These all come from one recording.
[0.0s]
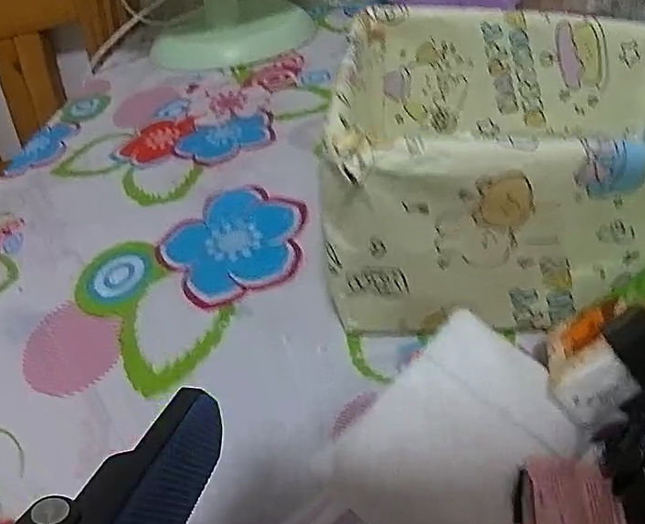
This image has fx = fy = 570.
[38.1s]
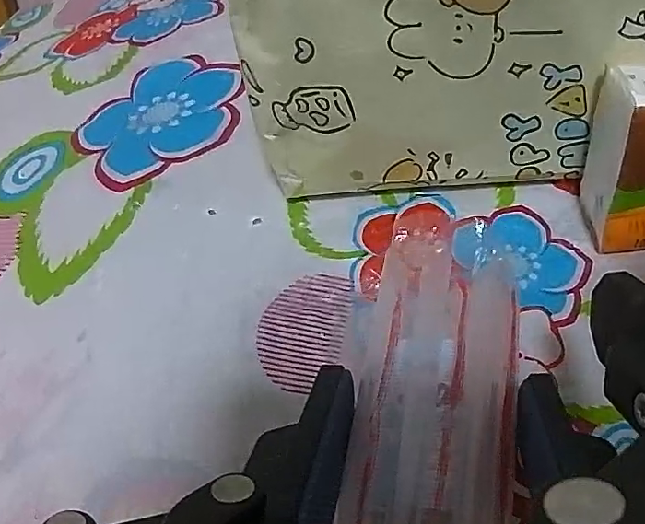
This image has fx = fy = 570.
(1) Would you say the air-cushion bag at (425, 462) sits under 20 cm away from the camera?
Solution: Yes.
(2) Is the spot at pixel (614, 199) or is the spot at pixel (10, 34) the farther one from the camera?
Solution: The spot at pixel (10, 34).
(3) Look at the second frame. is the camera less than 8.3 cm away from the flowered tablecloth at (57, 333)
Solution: No.
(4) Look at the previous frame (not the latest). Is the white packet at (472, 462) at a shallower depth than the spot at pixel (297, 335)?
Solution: Yes.
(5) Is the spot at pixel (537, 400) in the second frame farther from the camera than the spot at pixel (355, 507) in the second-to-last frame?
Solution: No.
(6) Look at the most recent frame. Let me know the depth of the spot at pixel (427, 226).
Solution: 17.1 cm.
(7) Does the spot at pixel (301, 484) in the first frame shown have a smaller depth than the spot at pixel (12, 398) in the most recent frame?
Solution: No.
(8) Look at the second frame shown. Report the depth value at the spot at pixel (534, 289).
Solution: 14.9 cm.
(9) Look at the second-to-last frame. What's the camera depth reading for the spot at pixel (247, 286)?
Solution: 28.2 cm.
